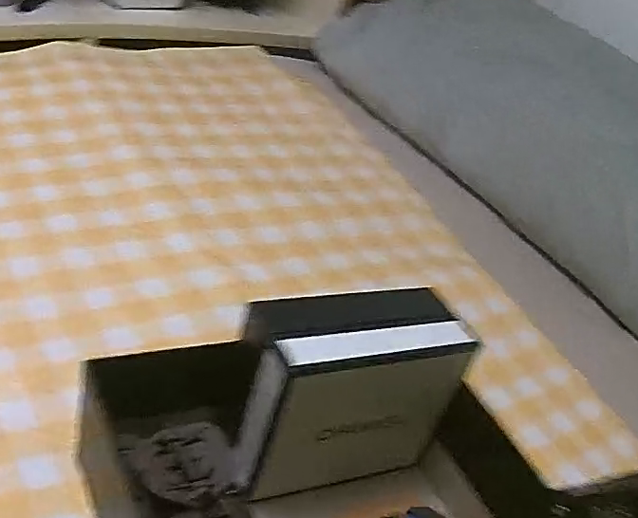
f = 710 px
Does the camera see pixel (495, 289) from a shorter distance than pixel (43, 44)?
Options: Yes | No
Yes

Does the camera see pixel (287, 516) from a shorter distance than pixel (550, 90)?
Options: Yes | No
Yes

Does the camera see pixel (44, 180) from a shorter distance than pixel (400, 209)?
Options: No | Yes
Yes

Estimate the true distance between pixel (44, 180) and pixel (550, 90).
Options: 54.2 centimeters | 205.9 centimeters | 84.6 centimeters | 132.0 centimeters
54.2 centimeters

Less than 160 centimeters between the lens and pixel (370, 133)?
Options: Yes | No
Yes

